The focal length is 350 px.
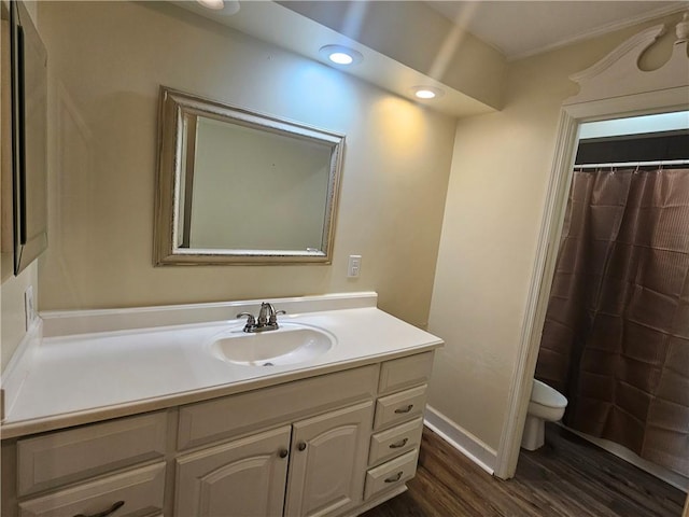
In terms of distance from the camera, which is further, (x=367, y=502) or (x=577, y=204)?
(x=577, y=204)

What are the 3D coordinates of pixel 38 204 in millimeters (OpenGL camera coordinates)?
(-844, 150, -954)

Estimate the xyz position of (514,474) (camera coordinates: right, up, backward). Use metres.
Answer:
(0.97, -1.24, -1.98)

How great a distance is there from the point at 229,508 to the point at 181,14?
1.75 m

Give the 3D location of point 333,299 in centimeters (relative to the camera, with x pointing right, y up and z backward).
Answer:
(-6, -22, -185)

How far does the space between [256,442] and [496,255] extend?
1.57m

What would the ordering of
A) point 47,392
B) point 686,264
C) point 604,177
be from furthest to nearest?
point 604,177 → point 686,264 → point 47,392

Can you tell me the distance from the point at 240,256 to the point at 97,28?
3.05 feet

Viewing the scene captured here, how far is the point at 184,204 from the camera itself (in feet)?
4.60

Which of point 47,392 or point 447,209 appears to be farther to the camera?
point 447,209

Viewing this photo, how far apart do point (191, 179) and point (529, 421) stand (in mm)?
2415

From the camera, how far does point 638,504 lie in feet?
6.14

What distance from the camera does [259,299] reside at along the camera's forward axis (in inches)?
64.9

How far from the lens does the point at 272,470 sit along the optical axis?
3.98 feet

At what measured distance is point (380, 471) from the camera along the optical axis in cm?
154

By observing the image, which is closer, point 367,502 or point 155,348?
point 155,348

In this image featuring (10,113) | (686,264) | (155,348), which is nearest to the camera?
(10,113)

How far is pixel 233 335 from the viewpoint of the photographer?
1.43m

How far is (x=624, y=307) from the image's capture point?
7.14 ft

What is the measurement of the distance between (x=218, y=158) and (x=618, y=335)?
2572mm

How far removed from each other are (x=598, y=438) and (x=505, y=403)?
0.98m

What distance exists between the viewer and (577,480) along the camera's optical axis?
200cm

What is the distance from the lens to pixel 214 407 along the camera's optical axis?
1.05 metres
